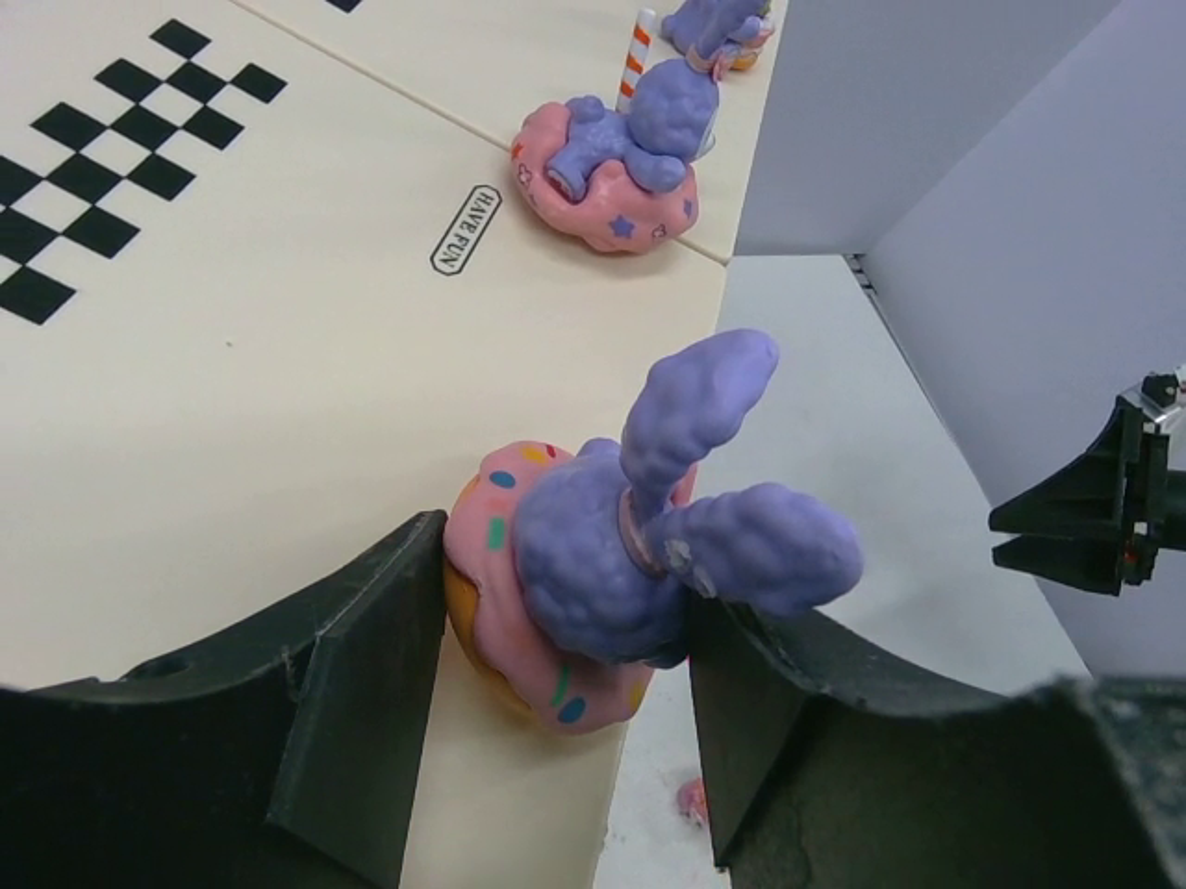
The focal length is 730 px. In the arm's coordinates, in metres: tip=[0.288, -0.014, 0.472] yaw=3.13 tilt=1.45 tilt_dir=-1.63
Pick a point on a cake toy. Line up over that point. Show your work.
Cake toy: at (579, 554)
Where the gripper would land: (564, 536)
Gap right in the image ≈ -0.007 m (as if seen from straight overhead; perspective puts the point's pixel right of the landing spot)
Gap up in the image ≈ -0.016 m
Image right, in the arm's axes = (cos(yaw), sin(yaw)) = (cos(3.13), sin(3.13)) = (-1.000, 0.012)
Image up, in the arm's axes = (-sin(yaw), cos(yaw)) = (-0.012, -1.000)
Move = gap right × image right + gap up × image up = -0.007 × (-1.000, 0.012) + (-0.016) × (-0.012, -1.000) = (0.007, 0.016) m
New position = tip + move = (0.288, -0.014) + (0.007, 0.016) = (0.295, 0.002) m
Length of the move = √(0.007² + 0.016²) = 0.017 m
Lined up before moving (within 0.02 m)? 0.017 < 0.02, so yes
